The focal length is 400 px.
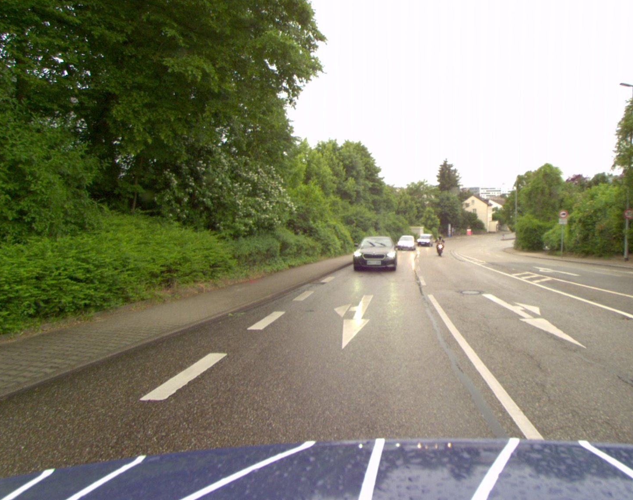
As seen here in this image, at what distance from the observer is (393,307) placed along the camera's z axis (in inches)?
384

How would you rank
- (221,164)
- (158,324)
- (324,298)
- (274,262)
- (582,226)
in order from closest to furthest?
(158,324) → (324,298) → (221,164) → (274,262) → (582,226)

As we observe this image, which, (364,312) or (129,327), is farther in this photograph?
(364,312)

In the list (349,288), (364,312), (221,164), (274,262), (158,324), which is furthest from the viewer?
(274,262)

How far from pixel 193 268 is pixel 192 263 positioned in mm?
228

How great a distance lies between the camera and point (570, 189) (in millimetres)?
48283

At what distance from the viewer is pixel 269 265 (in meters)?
15.3

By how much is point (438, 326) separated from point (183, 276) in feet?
20.3

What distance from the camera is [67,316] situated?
24.4 feet

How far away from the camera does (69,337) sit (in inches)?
283

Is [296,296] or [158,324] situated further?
[296,296]

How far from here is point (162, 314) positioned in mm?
8880

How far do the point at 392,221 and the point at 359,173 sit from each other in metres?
10.7

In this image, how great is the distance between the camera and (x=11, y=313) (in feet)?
21.5

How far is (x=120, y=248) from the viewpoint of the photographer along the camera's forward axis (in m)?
8.39

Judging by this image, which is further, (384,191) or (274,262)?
(384,191)

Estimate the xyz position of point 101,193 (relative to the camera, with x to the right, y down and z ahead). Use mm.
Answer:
(-5663, -1563, 11914)

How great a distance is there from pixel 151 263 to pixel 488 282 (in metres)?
10.9

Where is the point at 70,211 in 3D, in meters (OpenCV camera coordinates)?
(-4.79, -0.80, 8.88)

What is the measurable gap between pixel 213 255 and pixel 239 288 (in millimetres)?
1397

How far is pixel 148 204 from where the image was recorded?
1376 centimetres

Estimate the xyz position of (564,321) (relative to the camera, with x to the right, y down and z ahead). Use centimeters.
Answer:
(500, 145, 728)

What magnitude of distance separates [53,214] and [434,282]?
11.2 m
